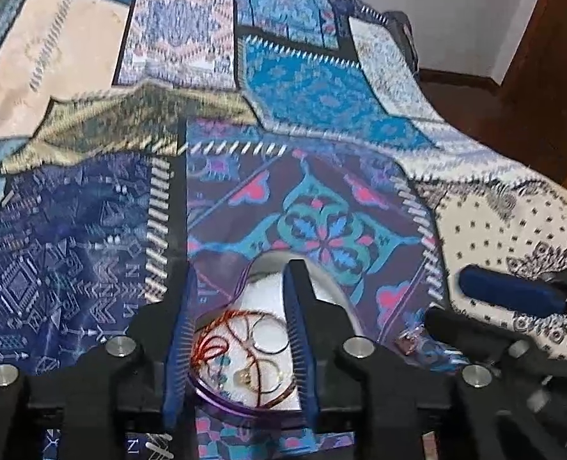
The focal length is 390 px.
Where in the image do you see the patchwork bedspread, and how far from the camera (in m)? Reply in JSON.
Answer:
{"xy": [36, 274], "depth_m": 0.201}

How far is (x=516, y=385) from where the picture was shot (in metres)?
0.117

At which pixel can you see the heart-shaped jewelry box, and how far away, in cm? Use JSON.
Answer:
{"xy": [260, 338], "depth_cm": 20.4}

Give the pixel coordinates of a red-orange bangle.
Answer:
[222,347]

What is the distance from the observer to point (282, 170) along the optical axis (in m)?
0.302

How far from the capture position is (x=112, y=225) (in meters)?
0.238

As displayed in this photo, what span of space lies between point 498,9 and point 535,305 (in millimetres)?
2155

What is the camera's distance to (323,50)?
24.53 inches

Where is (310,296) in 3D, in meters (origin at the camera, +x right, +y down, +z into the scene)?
(0.007, 0.018, 0.105)

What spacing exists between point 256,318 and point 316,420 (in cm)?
13.9

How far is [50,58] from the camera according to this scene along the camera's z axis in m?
0.409

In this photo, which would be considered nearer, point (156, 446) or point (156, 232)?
point (156, 446)

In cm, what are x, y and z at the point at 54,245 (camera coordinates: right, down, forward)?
(-13.8, 1.3, 21.1)

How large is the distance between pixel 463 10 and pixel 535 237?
70.01 inches

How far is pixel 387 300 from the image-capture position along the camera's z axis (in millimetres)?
269

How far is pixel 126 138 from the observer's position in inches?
11.75

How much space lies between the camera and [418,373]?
7.8cm

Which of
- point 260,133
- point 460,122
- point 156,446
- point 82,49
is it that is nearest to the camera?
point 156,446

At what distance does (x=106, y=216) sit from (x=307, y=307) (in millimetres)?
187

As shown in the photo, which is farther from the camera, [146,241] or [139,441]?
[146,241]
